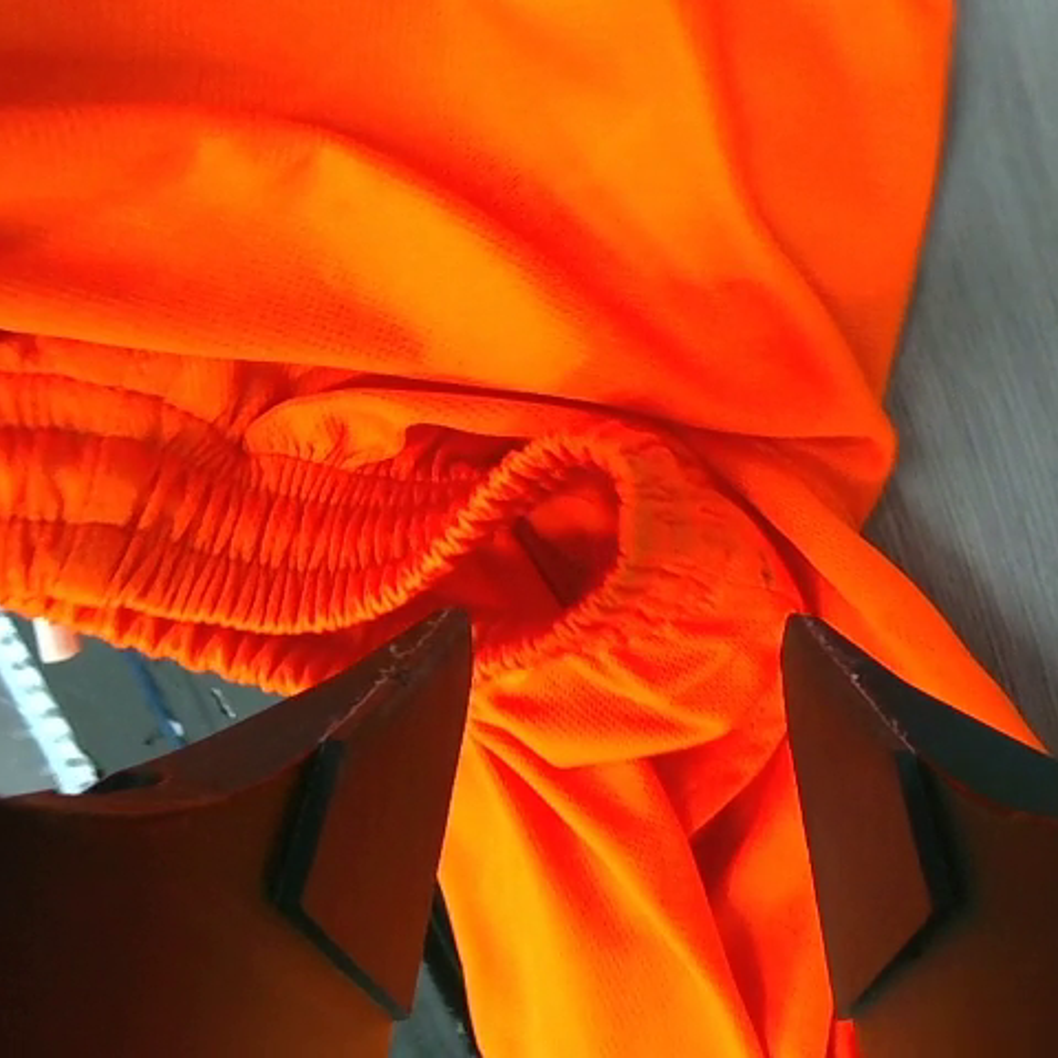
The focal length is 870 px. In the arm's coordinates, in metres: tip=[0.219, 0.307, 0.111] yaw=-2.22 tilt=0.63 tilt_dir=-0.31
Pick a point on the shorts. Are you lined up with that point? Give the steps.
Shorts: at (481, 221)
Where the gripper would land if lowered vertically: (673, 553)
Offset right in the picture ≈ -0.040 m
Offset up in the picture ≈ 0.070 m
Picture right, in the arm's axes = (cos(yaw), sin(yaw)) = (cos(-2.22), sin(-2.22)) = (-0.605, -0.797)
Picture up, in the arm's axes = (-sin(yaw), cos(yaw)) = (0.797, -0.605)
Move = offset right · picture right + offset up · picture up = -0.040 · (-0.605, -0.797) + 0.070 · (0.797, -0.605) = (0.080, -0.010) m
Target = tip + move = (0.219, 0.307) + (0.080, -0.010) = (0.299, 0.297) m
Length of the move = √(0.080² + (-0.010)²) = 0.081 m
Lined up (within 0.02 m)? 0.081 ≥ 0.02, so no
